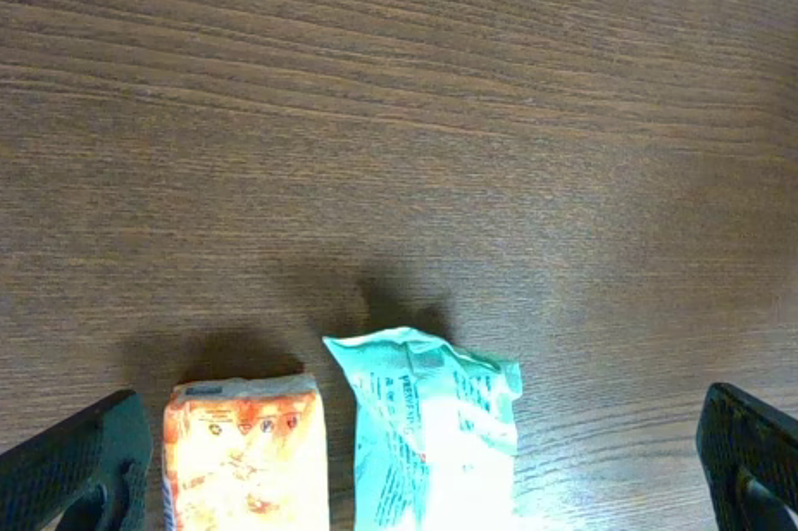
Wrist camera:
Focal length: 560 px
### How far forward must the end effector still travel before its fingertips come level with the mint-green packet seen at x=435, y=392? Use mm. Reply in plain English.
The mint-green packet seen at x=435, y=392: 76 millimeters.

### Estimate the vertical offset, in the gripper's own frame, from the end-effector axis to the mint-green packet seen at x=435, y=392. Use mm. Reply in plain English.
It's 65 millimeters down.

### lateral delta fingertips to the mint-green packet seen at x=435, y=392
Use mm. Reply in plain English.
3 millimeters right, roughly.

